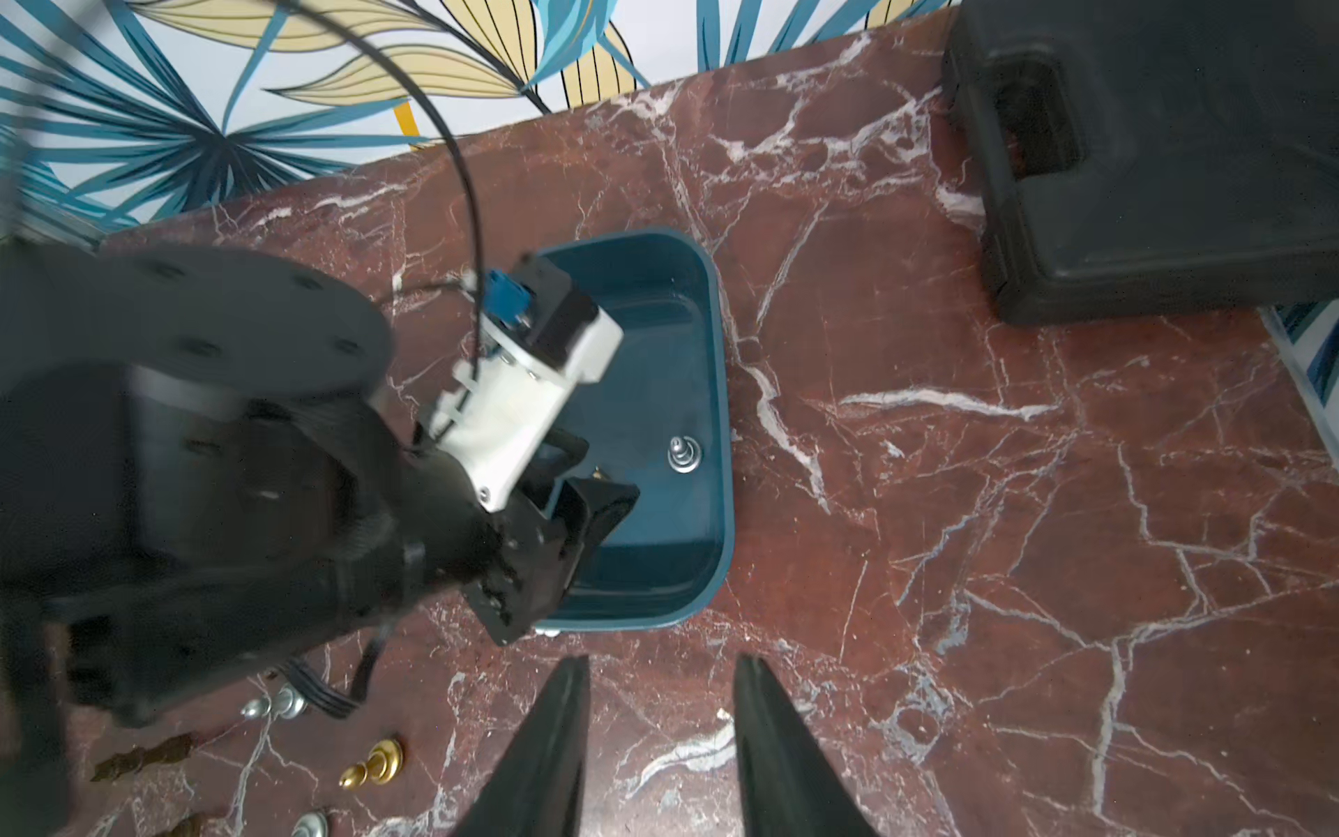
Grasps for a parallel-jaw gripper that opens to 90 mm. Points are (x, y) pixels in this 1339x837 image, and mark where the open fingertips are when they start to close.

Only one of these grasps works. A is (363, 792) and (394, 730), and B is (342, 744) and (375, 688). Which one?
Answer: A

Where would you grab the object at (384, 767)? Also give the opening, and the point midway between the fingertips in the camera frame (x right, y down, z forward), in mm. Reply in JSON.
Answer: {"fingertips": [[377, 797], [385, 723]], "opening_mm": 42, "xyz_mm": [-194, 228, 331]}

